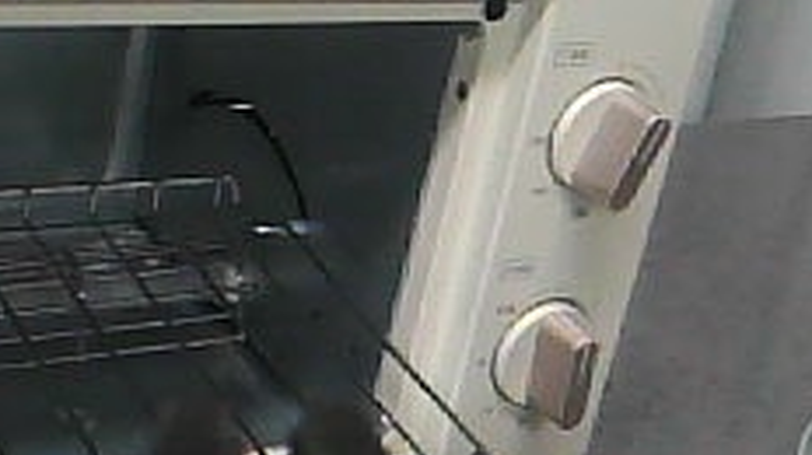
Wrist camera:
[request] For horizontal centring in the photo, must the knob near <544, 358> travel left or right?
1) right 2) left
[reply] 2
[request] Hey, can you tell me if the knob near <544, 358> is wider than 64 millimetres?
1) Yes 2) No
[reply] 2
